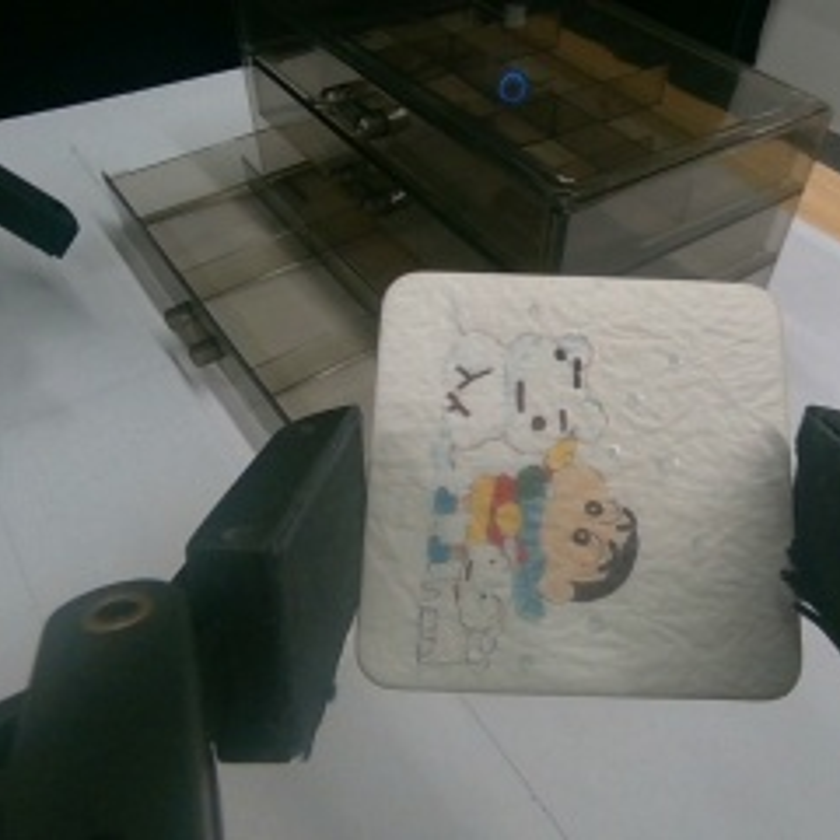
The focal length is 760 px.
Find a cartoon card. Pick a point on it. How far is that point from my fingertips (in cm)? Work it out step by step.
Where the fingertips would meet: pixel (573, 463), depth ≈ 11.2 cm
Cartoon card: pixel (579, 526), depth ≈ 8.9 cm
Forward = object depth − fingertip depth = 8.9 − 11.2 = -2.3 cm
Right of the fingertips ≈ -0.1 cm
Down from the fingertips ≈ 0.6 cm
Straight-line distance = √(forward² + right² + down²) = √((-2.3)² + (-0.1)² + 0.6²) = 2.4 cm
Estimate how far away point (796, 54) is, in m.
1.59
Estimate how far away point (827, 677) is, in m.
0.23
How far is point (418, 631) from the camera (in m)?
0.09
